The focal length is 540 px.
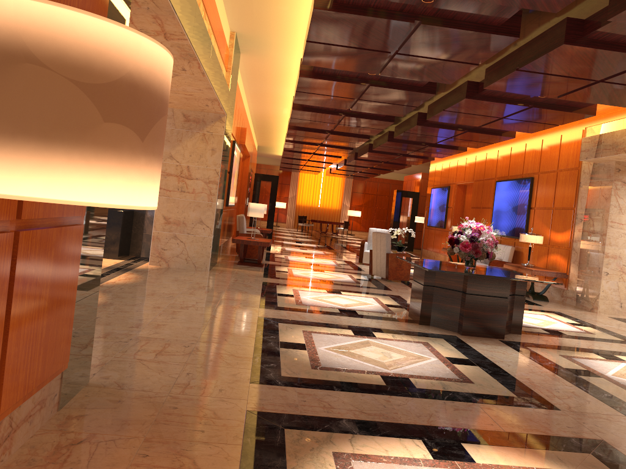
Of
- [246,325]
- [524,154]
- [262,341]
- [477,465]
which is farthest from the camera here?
[524,154]

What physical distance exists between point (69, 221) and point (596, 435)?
3.50 meters

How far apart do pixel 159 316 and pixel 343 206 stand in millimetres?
28585

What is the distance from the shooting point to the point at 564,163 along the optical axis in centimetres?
1121

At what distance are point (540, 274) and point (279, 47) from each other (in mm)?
6497

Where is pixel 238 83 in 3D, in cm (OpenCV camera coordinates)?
(-168, -291, 1223)

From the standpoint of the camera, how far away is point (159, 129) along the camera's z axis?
2.12 ft

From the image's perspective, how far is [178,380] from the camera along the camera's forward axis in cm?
371

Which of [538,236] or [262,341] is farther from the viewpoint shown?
[538,236]

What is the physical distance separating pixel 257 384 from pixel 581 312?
7.72 m

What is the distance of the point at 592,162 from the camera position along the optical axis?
33.8 ft

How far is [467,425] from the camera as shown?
11.4 ft

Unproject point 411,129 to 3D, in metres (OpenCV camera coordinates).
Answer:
(2.19, -1.85, 12.02)

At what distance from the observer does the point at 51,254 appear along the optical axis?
99.8 inches

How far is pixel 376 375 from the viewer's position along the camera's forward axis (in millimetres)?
4353

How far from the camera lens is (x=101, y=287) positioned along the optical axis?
22.3 ft

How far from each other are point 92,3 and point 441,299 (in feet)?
17.1

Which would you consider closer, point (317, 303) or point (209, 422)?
point (209, 422)

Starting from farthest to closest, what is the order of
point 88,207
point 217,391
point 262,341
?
point 262,341
point 217,391
point 88,207

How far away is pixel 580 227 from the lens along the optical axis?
10.5 metres

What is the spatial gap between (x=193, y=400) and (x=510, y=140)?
41.0ft

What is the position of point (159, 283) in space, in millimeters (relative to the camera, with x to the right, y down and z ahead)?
(-2137, 989, 7560)

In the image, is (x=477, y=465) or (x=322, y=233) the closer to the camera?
(x=477, y=465)
